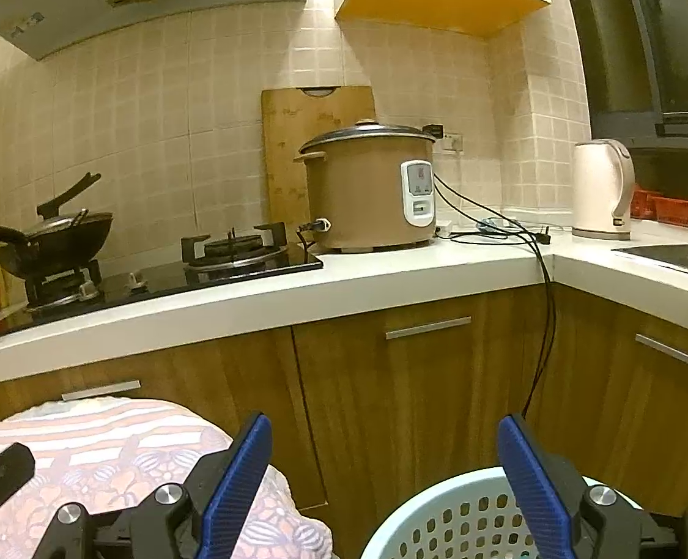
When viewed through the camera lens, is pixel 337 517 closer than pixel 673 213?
Yes

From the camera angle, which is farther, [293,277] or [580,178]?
[580,178]

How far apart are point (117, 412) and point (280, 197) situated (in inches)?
27.38

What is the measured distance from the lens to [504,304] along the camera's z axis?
571mm

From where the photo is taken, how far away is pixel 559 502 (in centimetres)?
6.2

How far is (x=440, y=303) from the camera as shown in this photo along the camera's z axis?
544 millimetres

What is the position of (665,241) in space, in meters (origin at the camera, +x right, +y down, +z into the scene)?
(0.754, -0.120, 0.653)

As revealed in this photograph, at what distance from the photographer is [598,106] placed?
1002 millimetres

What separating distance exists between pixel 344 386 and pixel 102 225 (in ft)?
1.96

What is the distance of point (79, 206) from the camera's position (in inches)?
34.38

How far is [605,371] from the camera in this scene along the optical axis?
0.47m

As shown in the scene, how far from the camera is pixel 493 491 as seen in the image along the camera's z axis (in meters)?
0.31

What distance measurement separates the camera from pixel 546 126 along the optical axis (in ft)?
3.14

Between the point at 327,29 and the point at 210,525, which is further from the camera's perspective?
the point at 327,29

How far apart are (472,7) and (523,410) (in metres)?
1.08

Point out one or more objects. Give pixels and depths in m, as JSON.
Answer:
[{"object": "light blue perforated basket", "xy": [451, 516], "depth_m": 0.306}]

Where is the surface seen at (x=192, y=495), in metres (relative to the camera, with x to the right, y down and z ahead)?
(-0.037, 0.048, 0.072)

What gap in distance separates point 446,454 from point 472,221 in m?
0.66
